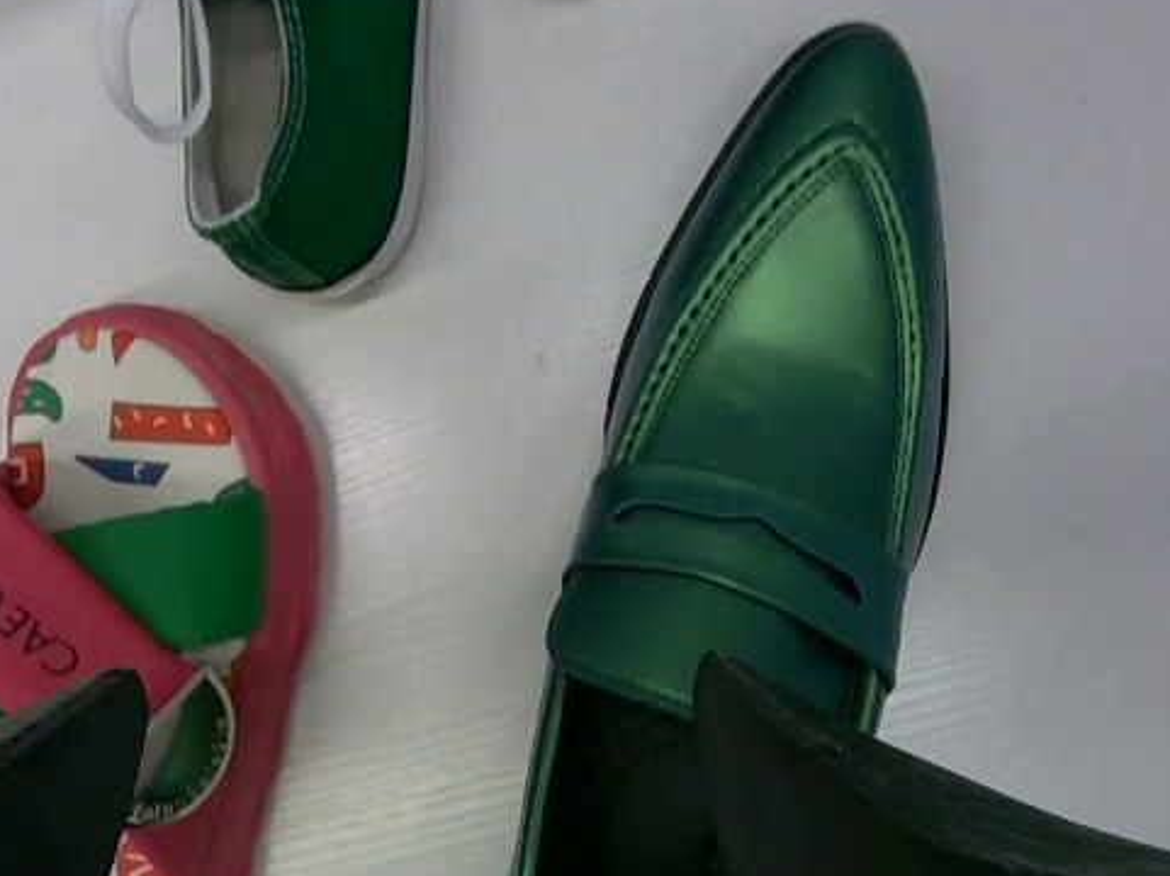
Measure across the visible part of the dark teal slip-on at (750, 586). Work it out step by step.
True size ≈ 8.5 cm
Edge pixels: (574, 540), (898, 626)
Size in pixels = sqrt((898 - 574)^2 + (626 - 540)^2) = 335 px
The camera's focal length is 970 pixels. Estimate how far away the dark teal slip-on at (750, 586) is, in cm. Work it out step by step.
Distance = focal length * true size / size in pixels = 970 * 8.5 / 335 = 24.6 cm
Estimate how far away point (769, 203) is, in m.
0.251
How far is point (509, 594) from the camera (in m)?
0.325
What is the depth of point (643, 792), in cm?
28.3
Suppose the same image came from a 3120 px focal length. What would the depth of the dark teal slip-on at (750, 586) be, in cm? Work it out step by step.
Distance = focal length * true size / size in pixels = 3120 * 8.5 / 335 = 79.2 cm
